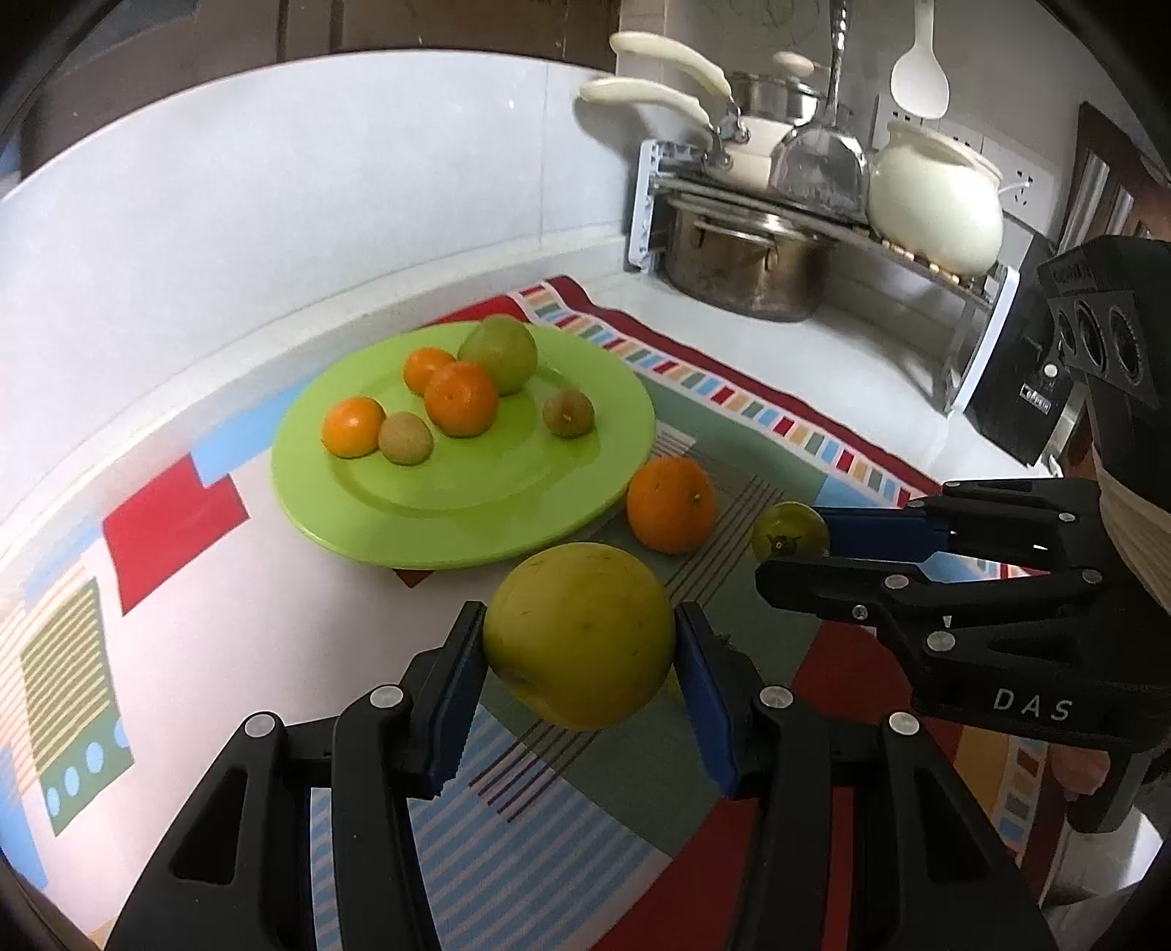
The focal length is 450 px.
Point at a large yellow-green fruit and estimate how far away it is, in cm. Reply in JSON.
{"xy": [579, 628], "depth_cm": 9.4}
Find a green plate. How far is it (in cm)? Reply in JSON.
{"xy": [510, 490], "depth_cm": 22.0}
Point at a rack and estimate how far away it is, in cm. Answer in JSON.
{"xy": [668, 166], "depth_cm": 39.8}
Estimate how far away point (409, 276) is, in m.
0.309
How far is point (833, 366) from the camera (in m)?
0.369
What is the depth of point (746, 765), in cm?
6.3
